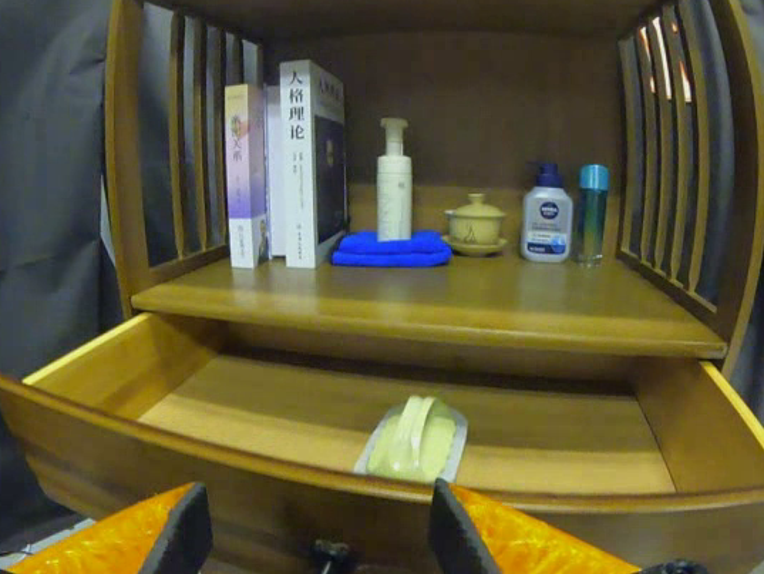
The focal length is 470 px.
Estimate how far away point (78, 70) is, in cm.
76.9
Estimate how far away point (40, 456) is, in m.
0.28
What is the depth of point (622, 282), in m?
0.45
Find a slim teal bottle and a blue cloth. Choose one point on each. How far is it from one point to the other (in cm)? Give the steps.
Slim teal bottle: pixel (595, 177), depth: about 47.6 cm
Blue cloth: pixel (360, 251), depth: about 52.0 cm
Gap in the image plane: about 30.4 cm
Depth gap = 52.0 - 47.6 = 4.4 cm
Straight-line distance = sqrt(gap in the image plane^2 + depth gap^2) = sqrt(30.4^2 + 4.4^2) = 30.7 cm
